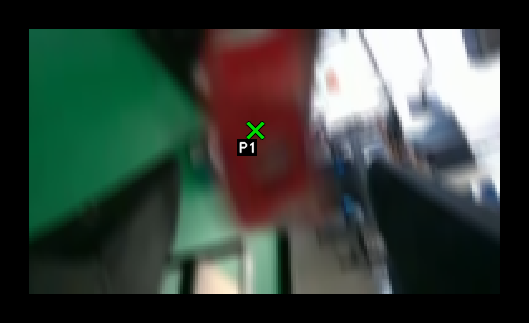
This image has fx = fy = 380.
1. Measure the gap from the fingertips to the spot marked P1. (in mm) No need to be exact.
15 mm
